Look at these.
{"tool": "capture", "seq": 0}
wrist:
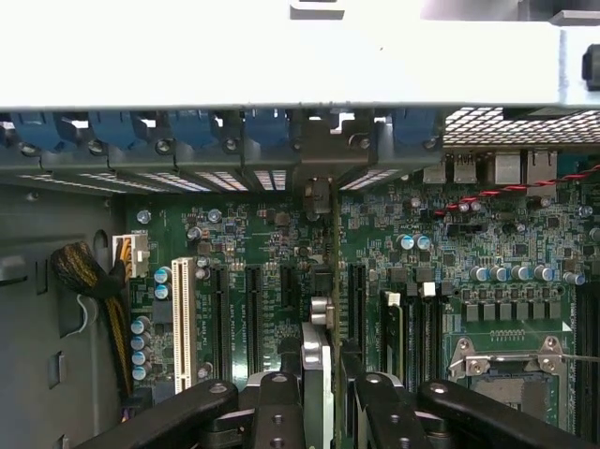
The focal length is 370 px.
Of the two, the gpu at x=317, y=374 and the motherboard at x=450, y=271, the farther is the motherboard.
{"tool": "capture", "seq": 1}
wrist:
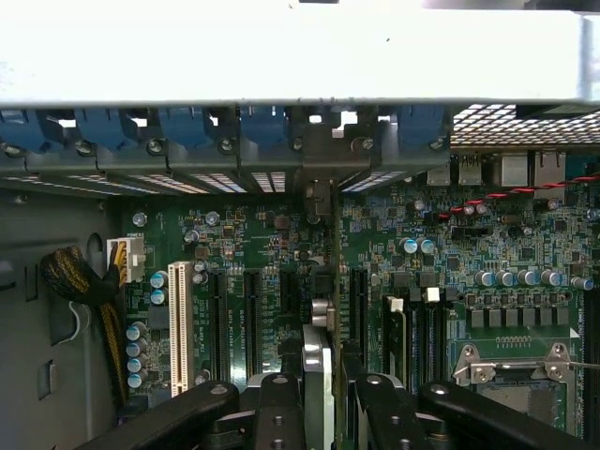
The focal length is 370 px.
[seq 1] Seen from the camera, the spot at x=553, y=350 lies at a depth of 9 inches.
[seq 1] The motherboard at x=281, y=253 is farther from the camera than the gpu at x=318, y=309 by 2 inches.
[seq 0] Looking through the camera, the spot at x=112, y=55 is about 3 inches away.
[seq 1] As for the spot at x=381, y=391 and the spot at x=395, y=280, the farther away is the spot at x=395, y=280.
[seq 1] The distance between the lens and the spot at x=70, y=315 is 7 inches.
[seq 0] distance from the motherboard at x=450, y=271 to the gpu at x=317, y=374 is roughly 5 inches
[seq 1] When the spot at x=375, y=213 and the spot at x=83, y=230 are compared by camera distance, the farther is the spot at x=375, y=213.
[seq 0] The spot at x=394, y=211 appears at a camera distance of 9 inches.
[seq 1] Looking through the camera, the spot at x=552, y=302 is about 9 inches away.
